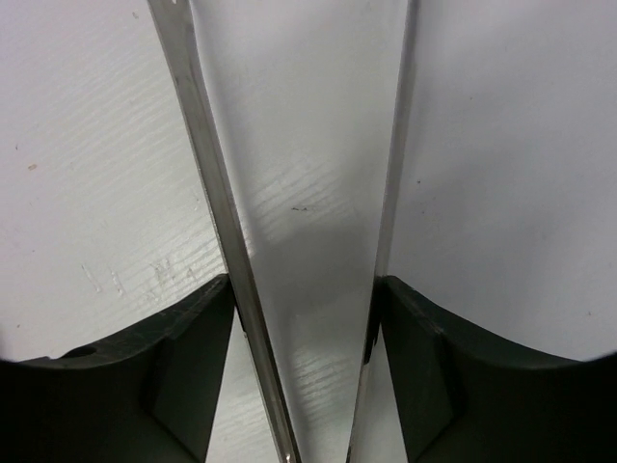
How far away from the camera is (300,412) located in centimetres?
16.2

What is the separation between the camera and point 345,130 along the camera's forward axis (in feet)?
0.488

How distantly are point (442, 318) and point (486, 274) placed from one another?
0.206 ft

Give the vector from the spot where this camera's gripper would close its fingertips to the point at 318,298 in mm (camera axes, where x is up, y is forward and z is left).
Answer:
(-7, 7, -5)

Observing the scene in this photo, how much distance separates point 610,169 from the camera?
0.455 feet

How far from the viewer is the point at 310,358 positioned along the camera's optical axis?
0.159 metres

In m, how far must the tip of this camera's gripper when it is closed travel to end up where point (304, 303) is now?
0.012

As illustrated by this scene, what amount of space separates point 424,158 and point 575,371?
114mm

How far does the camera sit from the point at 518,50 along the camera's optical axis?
0.455 ft

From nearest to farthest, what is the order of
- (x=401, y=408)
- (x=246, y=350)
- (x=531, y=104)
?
(x=401, y=408)
(x=531, y=104)
(x=246, y=350)

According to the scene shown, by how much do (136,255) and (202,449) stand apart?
3.43 inches

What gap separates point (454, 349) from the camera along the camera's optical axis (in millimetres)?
75

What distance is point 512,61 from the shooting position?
0.457 ft

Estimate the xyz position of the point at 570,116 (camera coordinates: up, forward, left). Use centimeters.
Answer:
(4.2, 13.9, -9.8)

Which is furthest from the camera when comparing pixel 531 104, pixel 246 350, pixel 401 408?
pixel 246 350

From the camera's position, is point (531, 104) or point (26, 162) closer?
point (531, 104)

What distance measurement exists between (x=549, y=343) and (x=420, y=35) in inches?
5.08

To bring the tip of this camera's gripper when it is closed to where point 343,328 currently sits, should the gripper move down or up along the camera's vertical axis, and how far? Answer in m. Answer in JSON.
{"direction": "down", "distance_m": 0.020}

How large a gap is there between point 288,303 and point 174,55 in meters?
0.112

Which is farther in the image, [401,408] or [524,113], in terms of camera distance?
[524,113]

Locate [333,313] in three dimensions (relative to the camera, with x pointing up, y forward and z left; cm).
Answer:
(-3.4, 15.6, -1.1)

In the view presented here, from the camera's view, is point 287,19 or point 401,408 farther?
point 287,19

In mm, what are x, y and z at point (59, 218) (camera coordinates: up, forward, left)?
(5, 167, 109)

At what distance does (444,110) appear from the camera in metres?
0.144

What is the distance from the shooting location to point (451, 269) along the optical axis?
14.9 cm

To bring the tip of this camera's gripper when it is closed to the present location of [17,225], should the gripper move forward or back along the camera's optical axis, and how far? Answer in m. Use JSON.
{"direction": "forward", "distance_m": 0.021}

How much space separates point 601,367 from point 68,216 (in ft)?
0.612
